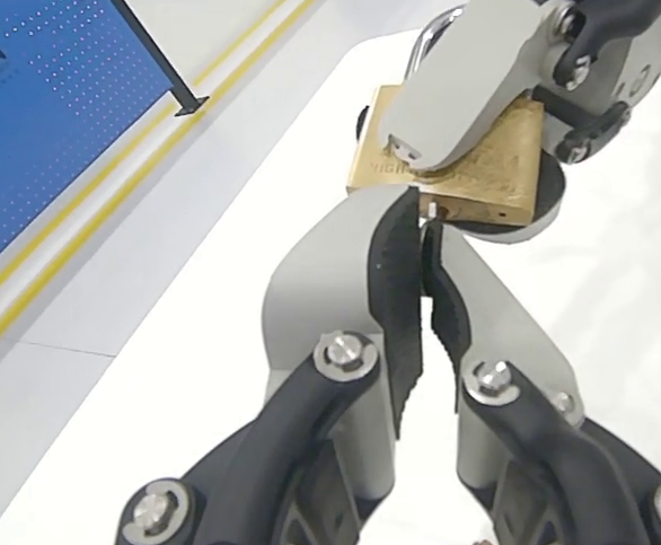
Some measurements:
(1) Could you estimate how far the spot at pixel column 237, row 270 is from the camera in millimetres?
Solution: 498
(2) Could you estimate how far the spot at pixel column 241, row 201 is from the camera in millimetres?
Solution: 576
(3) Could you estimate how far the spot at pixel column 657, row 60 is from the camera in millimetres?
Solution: 156
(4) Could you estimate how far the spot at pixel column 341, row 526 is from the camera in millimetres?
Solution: 90
